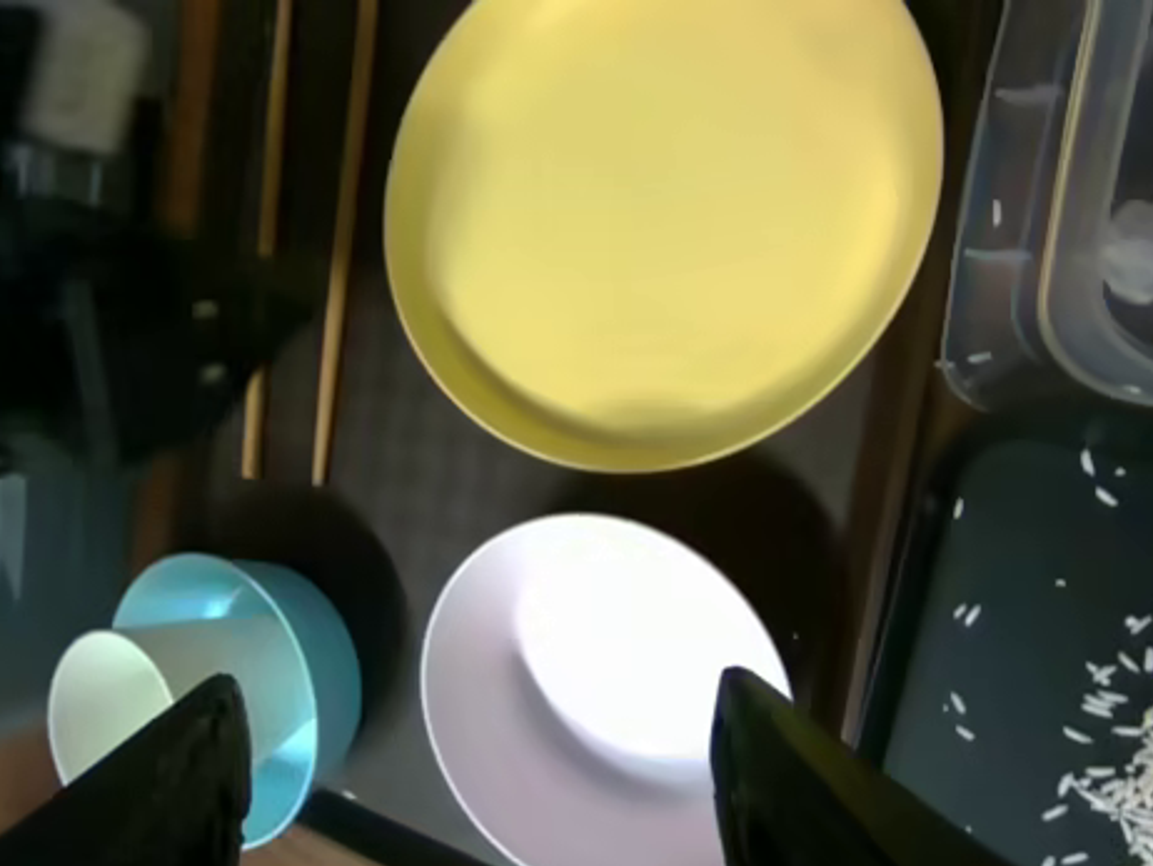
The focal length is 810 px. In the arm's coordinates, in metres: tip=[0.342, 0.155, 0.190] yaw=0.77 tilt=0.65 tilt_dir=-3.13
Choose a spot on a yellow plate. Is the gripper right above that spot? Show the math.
Yellow plate: at (667, 165)
Spot straight below the gripper: (728, 571)
Gap right in the image ≈ -0.027 m
Gap up in the image ≈ 0.131 m
Image right, in the arm's axes = (cos(yaw), sin(yaw)) = (cos(0.77), sin(0.77)) = (0.718, 0.696)
Image up, in the arm's axes = (-sin(yaw), cos(yaw)) = (-0.696, 0.718)
Move = gap right · image right + gap up · image up = -0.027 · (0.718, 0.696) + 0.131 · (-0.696, 0.718) = (-0.111, 0.075) m
Target = tip + move = (0.342, 0.155) + (-0.111, 0.075) = (0.231, 0.230) m
Length of the move = √((-0.111)² + 0.075²) = 0.134 m
Lined up (within 0.02 m)? 0.134 ≥ 0.02, so no
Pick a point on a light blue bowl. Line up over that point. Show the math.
Light blue bowl: at (190, 587)
Spot straight below the gripper: (728, 571)
Gap right in the image ≈ -0.221 m
Gap up in the image ≈ -0.025 m
Image right, in the arm's axes = (cos(yaw), sin(yaw)) = (cos(0.77), sin(0.77)) = (0.718, 0.696)
Image up, in the arm's axes = (-sin(yaw), cos(yaw)) = (-0.696, 0.718)
Move = gap right · image right + gap up · image up = -0.221 · (0.718, 0.696) + (-0.025) · (-0.696, 0.718) = (-0.141, -0.172) m
Target = tip + move = (0.342, 0.155) + (-0.141, -0.172) = (0.201, -0.017) m
Length of the move = √((-0.141)² + (-0.172)²) = 0.222 m
Lined up already (within 0.02 m)? 0.222 ≥ 0.02, so no
